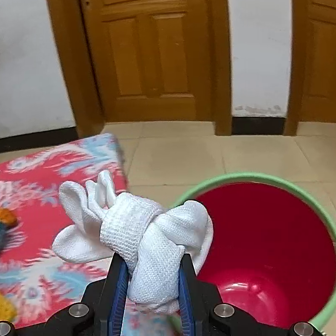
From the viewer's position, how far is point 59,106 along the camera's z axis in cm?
154.2

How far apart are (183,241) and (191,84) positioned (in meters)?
1.646

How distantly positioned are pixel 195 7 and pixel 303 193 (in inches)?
56.53

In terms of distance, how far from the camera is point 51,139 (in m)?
1.680

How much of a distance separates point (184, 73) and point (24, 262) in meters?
1.567

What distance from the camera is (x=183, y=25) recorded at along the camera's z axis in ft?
4.682

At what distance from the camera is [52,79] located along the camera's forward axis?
1435mm

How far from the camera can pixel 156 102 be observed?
1.746 metres

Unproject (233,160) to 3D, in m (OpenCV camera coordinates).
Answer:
(0.348, -0.043, 1.359)

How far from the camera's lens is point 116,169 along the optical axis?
37.9 centimetres

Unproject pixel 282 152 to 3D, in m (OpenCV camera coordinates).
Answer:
(0.656, -0.101, 1.397)

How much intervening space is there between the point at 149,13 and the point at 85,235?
163.2 centimetres

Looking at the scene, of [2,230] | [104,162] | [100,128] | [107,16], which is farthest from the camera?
[100,128]

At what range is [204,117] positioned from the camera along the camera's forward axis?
176.2cm

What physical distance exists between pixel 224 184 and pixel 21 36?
1.563 metres

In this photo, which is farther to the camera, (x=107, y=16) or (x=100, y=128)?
(x=100, y=128)

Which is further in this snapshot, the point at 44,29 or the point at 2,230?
the point at 44,29

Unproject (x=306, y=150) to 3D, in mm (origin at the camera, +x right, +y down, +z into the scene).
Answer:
(821, -117, 1393)

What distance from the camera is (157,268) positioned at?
100 millimetres

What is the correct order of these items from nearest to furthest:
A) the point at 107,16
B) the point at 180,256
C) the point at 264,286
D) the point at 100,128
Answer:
the point at 180,256 < the point at 264,286 < the point at 107,16 < the point at 100,128

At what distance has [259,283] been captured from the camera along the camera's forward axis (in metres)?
0.453

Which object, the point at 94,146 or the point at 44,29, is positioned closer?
the point at 94,146

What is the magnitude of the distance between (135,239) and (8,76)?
70.10 inches
